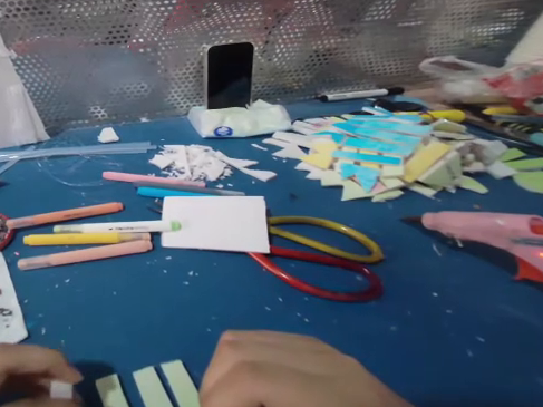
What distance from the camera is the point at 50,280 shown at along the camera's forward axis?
282 millimetres

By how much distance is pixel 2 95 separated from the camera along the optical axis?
34.3 centimetres

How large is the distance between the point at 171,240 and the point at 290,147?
258 mm

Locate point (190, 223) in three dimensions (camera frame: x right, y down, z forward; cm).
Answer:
(-7.1, 2.9, 35.6)

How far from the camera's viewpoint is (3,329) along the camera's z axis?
24.2cm

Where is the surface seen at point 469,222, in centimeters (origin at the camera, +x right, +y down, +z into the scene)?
(14.1, 1.2, 39.0)

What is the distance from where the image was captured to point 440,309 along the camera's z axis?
1.224 feet

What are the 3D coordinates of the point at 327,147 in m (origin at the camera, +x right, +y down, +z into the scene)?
(0.066, -0.091, 0.493)

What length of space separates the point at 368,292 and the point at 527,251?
0.373 feet

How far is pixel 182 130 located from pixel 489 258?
35.2 cm

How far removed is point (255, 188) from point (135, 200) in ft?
0.460

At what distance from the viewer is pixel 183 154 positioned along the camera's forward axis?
45.5 cm

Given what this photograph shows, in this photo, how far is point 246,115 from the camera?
0.533m

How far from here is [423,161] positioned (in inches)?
18.32

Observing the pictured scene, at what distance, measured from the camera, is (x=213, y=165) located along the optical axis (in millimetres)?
450

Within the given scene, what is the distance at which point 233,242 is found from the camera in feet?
1.166
